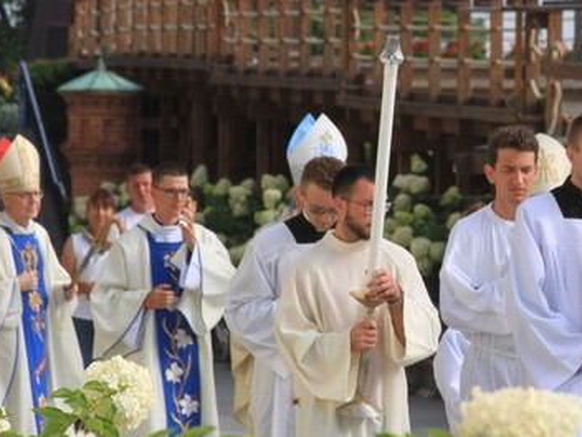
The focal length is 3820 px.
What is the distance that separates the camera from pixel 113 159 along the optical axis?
4945cm

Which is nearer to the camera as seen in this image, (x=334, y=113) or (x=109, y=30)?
(x=334, y=113)

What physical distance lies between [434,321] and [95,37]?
161 ft

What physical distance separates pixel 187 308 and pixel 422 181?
11.8m

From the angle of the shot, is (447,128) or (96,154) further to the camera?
(96,154)

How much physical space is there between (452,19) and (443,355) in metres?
43.1

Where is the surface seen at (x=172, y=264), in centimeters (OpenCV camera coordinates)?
(-55, 21, 1788)

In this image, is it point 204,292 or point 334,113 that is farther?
point 334,113

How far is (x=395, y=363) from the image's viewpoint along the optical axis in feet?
39.8

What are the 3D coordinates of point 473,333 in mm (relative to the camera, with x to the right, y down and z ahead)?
(663, 417, 13851)

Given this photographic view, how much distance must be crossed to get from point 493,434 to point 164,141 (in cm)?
5215

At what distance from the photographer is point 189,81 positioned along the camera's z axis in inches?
2013

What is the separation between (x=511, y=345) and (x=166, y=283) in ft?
14.9

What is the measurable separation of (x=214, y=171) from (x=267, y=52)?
31.3 feet

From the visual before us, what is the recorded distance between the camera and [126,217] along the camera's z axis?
2101 centimetres

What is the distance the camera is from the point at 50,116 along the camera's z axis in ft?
185

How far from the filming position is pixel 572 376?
41.1 ft

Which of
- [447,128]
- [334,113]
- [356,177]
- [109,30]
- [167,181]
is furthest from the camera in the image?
[109,30]

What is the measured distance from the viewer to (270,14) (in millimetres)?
44564

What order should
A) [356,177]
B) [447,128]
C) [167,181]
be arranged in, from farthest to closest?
[447,128] → [167,181] → [356,177]

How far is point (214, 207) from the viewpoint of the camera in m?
34.6

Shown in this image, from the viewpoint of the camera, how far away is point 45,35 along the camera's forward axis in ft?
218

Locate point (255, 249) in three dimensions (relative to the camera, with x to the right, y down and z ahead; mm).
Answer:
(-133, 114, 14282)
